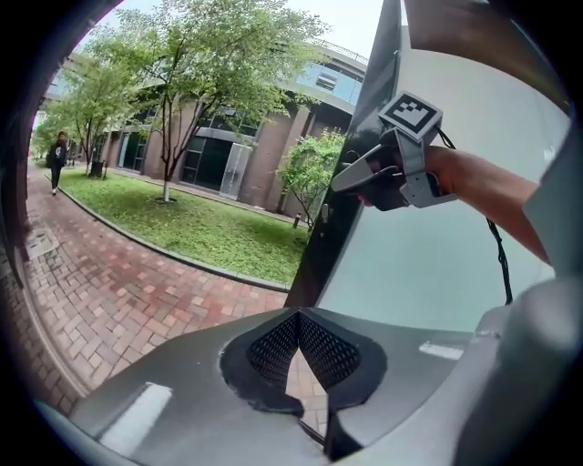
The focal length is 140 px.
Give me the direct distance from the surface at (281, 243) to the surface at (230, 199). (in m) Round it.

approx 3.9 meters

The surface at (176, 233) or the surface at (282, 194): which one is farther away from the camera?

That's the surface at (282, 194).

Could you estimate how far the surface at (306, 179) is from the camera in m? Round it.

Depth: 2.3 meters.

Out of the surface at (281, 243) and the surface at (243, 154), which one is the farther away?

That's the surface at (243, 154).

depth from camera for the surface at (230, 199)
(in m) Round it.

I'd say 5.4 meters.

